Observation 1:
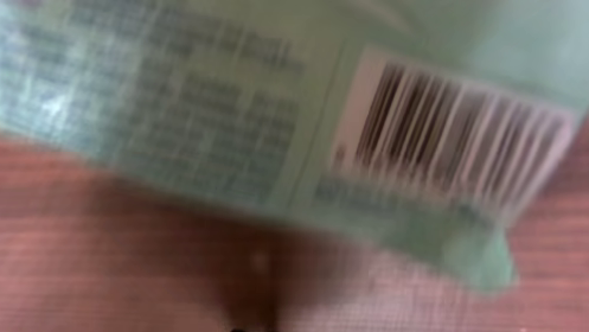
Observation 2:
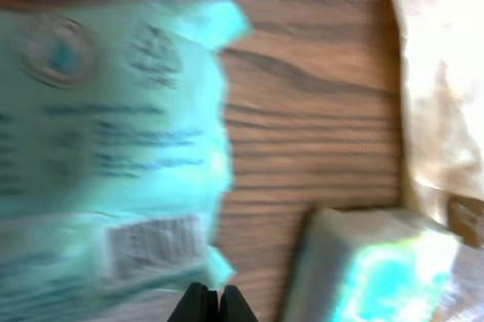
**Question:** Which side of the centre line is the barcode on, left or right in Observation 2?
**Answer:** left

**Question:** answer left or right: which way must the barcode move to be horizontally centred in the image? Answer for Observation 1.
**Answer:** left

